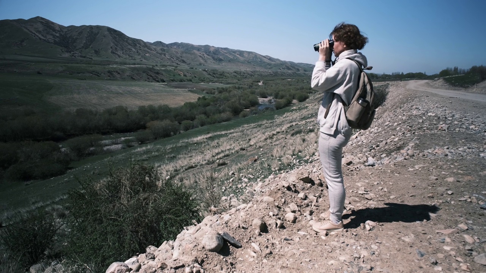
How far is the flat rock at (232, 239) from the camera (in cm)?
298.6
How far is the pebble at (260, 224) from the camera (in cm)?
319.9
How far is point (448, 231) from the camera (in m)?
2.62
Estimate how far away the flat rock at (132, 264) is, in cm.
307.4
